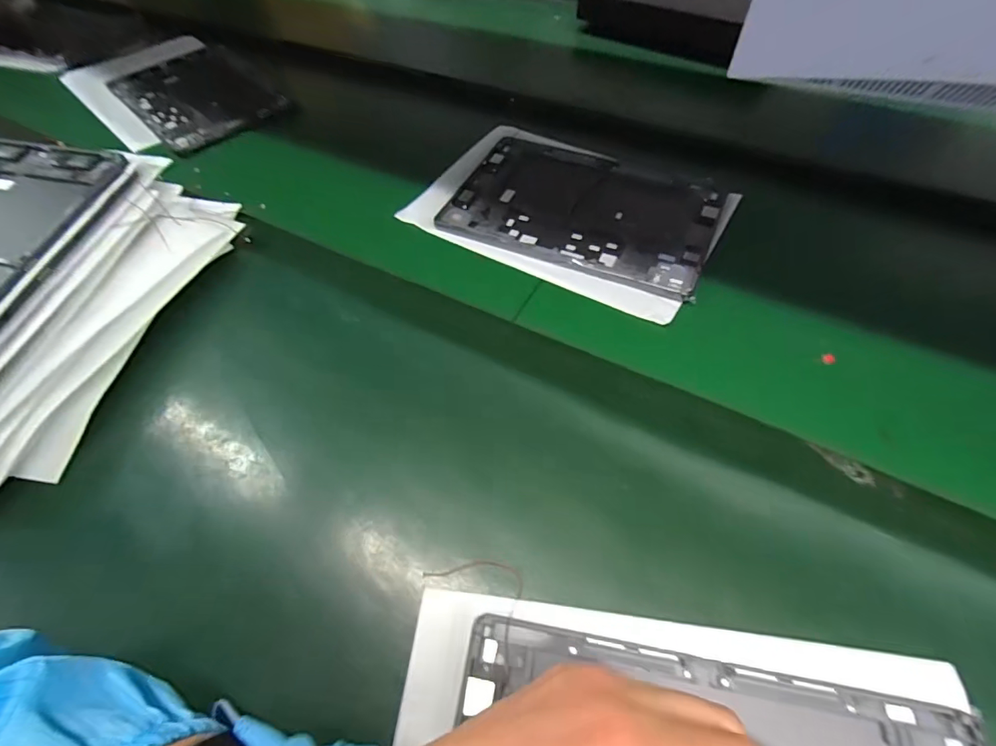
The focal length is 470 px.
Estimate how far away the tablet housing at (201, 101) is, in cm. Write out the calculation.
Edges: (109, 82), (292, 105)
True size ≈ 25.7 cm
Size in the image = √((292 − 109)² + (105 − 82)²) = 184 px
Depth = focal length × true size / size in the image = 470 × 25.7 / 184 = 65.6 cm
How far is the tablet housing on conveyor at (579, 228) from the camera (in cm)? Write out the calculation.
Edges: (456, 188), (706, 261)
True size ≈ 26.3 cm
Size in the image = √((706 − 456)² + (261 − 188)²) = 260 px
Depth = focal length × true size / size in the image = 470 × 26.3 / 260 = 47.5 cm
